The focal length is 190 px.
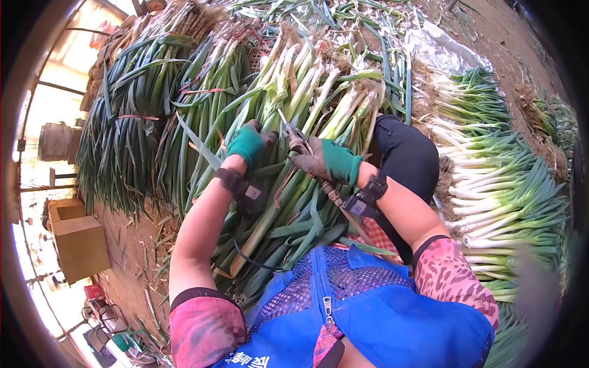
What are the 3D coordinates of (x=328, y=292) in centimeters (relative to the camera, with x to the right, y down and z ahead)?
(4.0, 13.4, 21.7)

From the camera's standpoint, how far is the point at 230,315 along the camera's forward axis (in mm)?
201

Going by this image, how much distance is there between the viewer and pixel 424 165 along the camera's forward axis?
340 mm

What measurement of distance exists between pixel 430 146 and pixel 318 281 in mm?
378

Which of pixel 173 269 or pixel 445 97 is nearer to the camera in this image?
pixel 173 269

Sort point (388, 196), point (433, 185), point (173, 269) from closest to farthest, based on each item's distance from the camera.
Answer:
point (173, 269) < point (388, 196) < point (433, 185)

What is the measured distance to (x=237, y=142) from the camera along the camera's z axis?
1.155 ft

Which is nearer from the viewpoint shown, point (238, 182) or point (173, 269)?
point (173, 269)

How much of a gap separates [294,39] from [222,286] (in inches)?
31.86

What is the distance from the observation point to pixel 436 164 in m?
0.358

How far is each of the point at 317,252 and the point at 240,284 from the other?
0.174 metres

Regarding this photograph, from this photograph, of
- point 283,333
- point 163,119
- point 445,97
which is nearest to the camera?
point 283,333

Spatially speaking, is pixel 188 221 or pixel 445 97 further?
pixel 445 97

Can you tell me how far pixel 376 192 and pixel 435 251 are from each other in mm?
147

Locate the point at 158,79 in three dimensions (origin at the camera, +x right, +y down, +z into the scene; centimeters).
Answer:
(-49.2, -38.4, 44.1)

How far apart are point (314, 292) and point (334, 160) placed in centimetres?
22.2

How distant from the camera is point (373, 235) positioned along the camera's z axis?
415 mm

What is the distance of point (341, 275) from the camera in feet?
0.820

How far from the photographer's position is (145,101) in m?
0.425

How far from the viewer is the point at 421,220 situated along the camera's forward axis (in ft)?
0.917

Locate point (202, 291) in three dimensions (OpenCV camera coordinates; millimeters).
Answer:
(-129, 138, 202)

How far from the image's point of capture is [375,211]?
0.339 meters

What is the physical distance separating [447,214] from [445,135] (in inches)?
13.37
